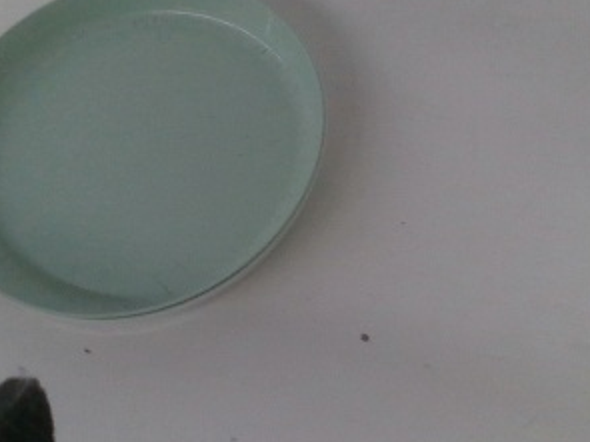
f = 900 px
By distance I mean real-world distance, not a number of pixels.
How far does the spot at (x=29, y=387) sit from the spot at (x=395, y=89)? Estimated: 34.4cm.
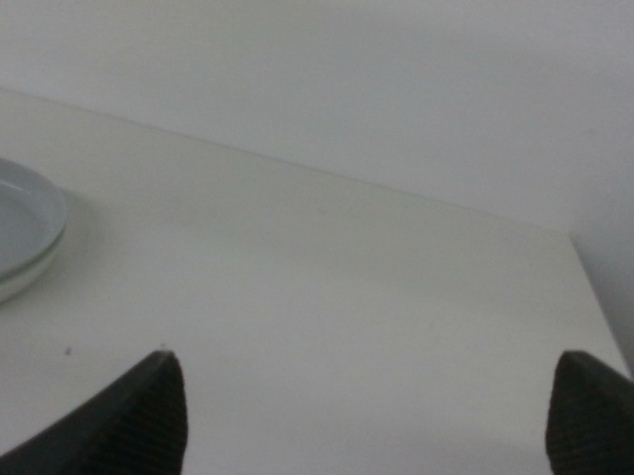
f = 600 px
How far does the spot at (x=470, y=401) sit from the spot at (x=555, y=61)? Estimated: 35.4cm.
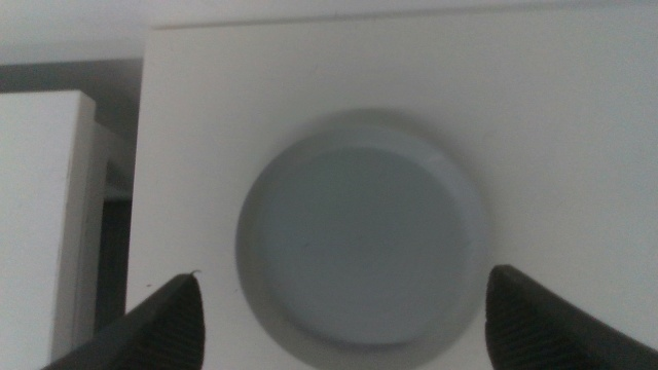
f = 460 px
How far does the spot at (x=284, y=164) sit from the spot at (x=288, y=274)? Estimated: 8.9cm.
